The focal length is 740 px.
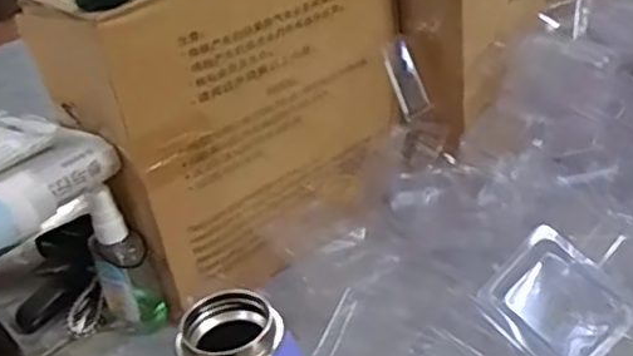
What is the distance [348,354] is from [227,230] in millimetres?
150

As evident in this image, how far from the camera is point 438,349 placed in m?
0.524

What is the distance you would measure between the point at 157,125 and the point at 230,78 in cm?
6.9

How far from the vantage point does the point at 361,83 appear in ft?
2.233

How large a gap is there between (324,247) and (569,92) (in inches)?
10.06

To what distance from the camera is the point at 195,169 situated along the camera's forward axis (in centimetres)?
58.4

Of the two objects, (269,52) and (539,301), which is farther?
(269,52)

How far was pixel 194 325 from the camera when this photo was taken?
0.423 meters

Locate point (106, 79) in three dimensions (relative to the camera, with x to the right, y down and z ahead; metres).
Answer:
(-0.142, -0.067, 0.515)

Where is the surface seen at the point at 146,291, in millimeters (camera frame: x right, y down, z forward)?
(-145, 98, 644)

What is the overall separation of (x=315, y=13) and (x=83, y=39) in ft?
0.636

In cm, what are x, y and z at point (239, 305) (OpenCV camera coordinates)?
(-4.4, 7.4, 43.1)

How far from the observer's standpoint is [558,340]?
0.514 m

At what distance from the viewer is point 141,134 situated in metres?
0.542

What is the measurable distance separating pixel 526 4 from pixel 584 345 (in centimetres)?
34.4

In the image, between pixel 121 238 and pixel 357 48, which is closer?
pixel 121 238

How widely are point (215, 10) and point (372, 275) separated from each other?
0.777 feet

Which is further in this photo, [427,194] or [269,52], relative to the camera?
[427,194]

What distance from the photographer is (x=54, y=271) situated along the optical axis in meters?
0.730

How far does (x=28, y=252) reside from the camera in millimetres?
710

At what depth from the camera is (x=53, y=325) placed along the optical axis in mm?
656

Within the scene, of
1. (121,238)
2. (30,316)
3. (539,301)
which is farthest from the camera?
(30,316)

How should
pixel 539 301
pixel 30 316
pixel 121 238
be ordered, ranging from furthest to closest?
pixel 30 316 > pixel 121 238 > pixel 539 301
